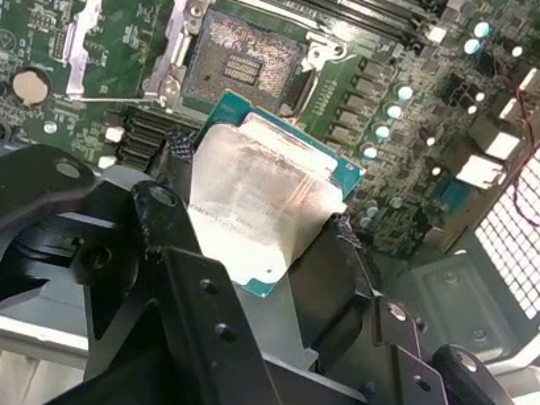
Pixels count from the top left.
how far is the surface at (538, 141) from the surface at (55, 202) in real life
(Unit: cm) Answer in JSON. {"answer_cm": 28.3}
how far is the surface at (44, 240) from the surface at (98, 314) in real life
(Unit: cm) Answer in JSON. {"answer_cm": 1.8}
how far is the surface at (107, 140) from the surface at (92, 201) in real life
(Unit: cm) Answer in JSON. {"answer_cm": 21.7}
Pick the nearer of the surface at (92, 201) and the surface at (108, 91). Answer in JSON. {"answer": "surface at (92, 201)"}
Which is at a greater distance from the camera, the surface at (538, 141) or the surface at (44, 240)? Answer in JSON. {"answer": "surface at (538, 141)"}
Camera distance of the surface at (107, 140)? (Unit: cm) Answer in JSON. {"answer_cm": 30.8}
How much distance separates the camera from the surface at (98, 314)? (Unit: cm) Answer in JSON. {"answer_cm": 10.2}
